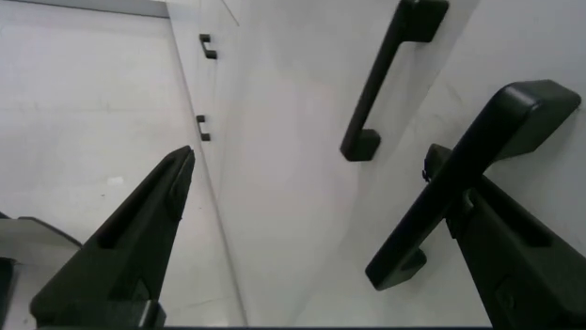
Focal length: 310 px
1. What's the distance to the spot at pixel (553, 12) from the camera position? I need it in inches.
3.8 in.
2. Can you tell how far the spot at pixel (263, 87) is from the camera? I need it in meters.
0.365 m.
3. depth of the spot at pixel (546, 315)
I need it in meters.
0.064 m.
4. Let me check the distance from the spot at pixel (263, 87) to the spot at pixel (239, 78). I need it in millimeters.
117 mm.
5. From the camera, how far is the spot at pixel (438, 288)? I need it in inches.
5.7 in.
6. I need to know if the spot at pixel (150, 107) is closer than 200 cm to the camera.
Yes.
